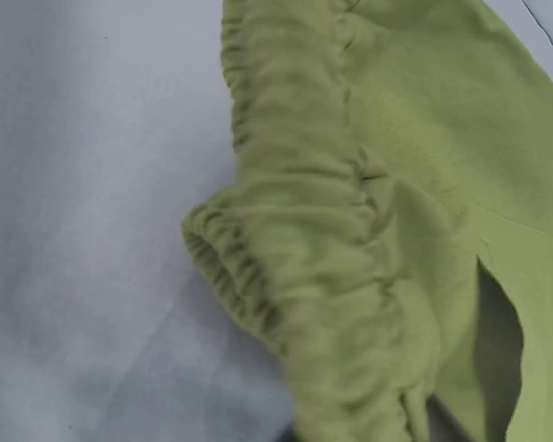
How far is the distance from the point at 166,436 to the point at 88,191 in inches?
2.50

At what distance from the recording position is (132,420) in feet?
0.236

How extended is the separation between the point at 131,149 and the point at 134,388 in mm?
59

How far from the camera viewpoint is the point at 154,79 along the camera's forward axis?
89 mm

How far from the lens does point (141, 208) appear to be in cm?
8.3

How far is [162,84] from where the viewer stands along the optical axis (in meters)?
0.090

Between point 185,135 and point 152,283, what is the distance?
0.134 feet

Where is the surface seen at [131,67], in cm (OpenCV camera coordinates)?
(-4.2, -4.2, 8.6)

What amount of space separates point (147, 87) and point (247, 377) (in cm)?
8.5

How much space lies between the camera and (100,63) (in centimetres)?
8.2

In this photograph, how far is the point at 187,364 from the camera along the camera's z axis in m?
0.081

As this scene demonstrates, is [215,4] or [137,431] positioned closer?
[137,431]

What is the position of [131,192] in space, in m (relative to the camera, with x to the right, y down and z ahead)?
(-0.037, -0.007, 0.082)

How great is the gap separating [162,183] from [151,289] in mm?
27

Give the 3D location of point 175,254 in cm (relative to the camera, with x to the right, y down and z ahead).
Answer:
(-2.6, 0.8, 8.5)

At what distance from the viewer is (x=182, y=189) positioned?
89 mm

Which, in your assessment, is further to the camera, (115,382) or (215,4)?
(215,4)

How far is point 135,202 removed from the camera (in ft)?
0.271

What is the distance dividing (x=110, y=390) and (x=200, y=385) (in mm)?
23

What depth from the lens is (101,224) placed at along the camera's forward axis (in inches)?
3.07
